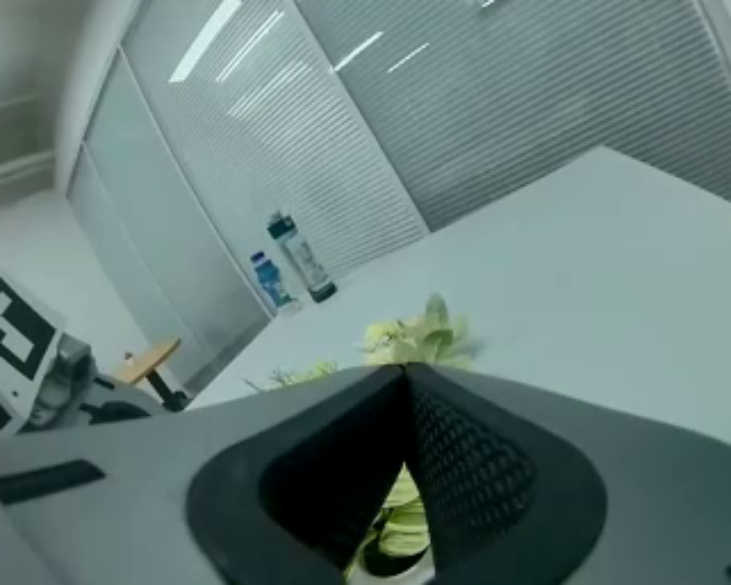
<question>In three-dimensional space, how far apart are the point at (554, 342) and the point at (274, 19)?</question>
<answer>roughly 136.5 cm</answer>
<question>In three-dimensional space, how far apart are the point at (433, 297) and the point at (356, 306)?</question>
<answer>roughly 38.1 cm</answer>
<question>In three-dimensional space, how far apart are the point at (702, 206) and the point at (297, 192)?</question>
<answer>roughly 134.2 cm</answer>
